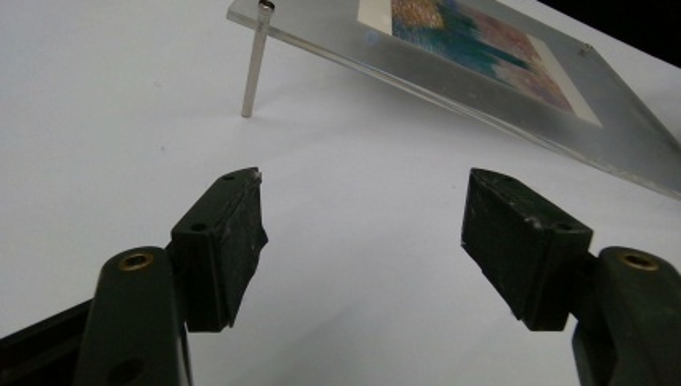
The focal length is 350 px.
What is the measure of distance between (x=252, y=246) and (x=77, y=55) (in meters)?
0.229

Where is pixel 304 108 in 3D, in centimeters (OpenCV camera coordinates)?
(-2.4, -5.7, 23.4)

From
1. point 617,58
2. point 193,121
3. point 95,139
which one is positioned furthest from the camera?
point 617,58

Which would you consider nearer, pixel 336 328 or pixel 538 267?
pixel 538 267

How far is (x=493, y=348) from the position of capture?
0.480 feet

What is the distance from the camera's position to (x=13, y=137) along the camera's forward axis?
0.568 ft

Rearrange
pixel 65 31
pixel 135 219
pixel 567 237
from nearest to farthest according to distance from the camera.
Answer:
pixel 567 237, pixel 135 219, pixel 65 31

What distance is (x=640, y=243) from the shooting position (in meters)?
0.206

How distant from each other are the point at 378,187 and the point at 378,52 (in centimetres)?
7.1

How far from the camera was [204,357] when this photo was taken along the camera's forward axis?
0.124m

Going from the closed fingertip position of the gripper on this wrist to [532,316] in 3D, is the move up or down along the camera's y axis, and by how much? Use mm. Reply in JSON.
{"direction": "down", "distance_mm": 25}

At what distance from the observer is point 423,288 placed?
6.25 inches

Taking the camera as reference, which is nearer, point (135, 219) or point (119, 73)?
point (135, 219)

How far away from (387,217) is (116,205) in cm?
13.0

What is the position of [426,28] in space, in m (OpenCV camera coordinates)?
(0.056, -0.109, 0.229)

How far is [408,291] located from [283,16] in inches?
5.63

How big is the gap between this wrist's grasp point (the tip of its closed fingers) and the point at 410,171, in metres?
0.106

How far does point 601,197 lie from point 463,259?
12.7 centimetres

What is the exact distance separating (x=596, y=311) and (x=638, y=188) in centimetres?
24.0

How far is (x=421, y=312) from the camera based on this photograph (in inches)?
5.95

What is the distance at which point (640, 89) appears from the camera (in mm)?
362

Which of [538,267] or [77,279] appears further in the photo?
[77,279]

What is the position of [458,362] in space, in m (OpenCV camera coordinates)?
(0.047, 0.068, 0.139)

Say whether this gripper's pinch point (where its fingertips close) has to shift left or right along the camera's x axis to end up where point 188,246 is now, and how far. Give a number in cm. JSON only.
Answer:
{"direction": "left", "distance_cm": 4.0}

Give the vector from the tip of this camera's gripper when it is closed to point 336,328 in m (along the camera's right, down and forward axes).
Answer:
(-0.012, 0.052, 0.028)

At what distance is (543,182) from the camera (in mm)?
227

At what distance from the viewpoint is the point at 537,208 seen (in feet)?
0.255
